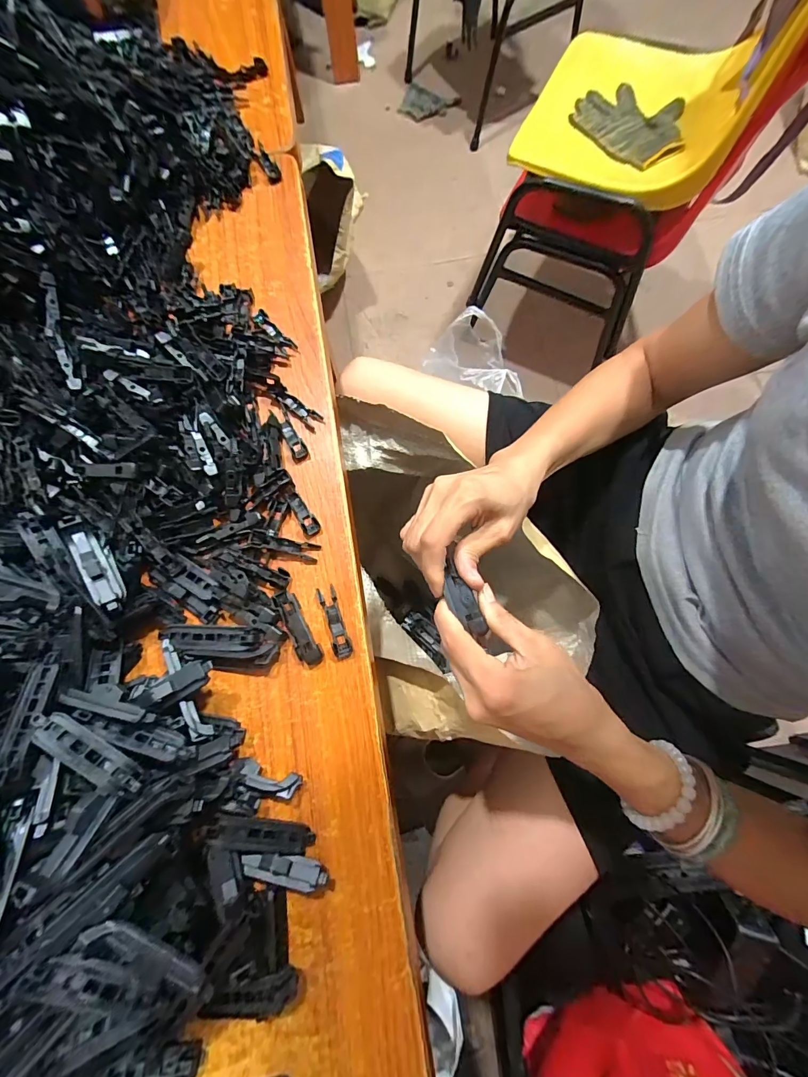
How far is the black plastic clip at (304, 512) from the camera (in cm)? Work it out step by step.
Endpoints: (291, 493), (316, 535)
Physical size ≈ 4.1 cm
Size in the image = √((316 − 291)² + (535 − 493)²) = 49 px
Focal length ≈ 400 px
Distance from the camera = focal length × physical size / size in the image = 400 × 4.1 / 49 = 33.5 cm
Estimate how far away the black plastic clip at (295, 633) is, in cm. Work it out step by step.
Endpoints: (279, 592), (315, 666)
Physical size ≈ 6.4 cm
Size in the image = √((315 − 279)² + (666 − 592)²) = 82 px
Distance from the camera = focal length × physical size / size in the image = 400 × 6.4 / 82 = 31.2 cm
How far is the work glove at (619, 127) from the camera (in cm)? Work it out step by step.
Endpoints: (567, 117), (681, 117)
Physical size ≈ 20.3 cm
Size in the image = 681 − 567 = 114 px
Distance from the camera = focal length × physical size / size in the image = 400 × 20.3 / 114 = 71.2 cm
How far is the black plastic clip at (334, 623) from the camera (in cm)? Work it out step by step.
Endpoints: (319, 590), (340, 660)
Physical size ≈ 5.7 cm
Size in the image = √((340 − 319)² + (660 − 590)²) = 73 px
Distance from the camera = focal length × physical size / size in the image = 400 × 5.7 / 73 = 31.2 cm
